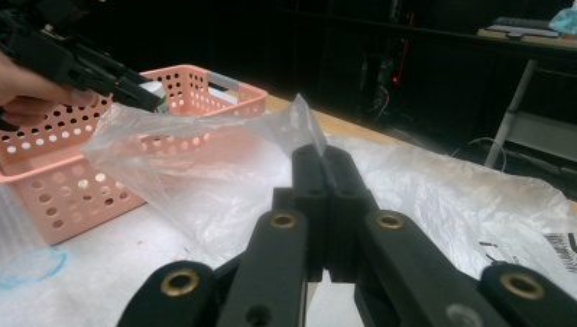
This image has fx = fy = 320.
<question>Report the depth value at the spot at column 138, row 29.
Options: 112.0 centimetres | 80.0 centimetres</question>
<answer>112.0 centimetres</answer>
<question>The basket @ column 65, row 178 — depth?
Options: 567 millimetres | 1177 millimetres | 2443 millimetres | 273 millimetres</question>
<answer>273 millimetres</answer>
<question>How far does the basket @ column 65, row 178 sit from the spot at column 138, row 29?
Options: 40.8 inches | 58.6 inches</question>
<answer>40.8 inches</answer>
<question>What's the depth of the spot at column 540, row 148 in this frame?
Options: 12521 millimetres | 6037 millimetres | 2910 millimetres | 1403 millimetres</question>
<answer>1403 millimetres</answer>
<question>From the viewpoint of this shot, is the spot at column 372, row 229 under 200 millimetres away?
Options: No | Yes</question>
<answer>Yes</answer>
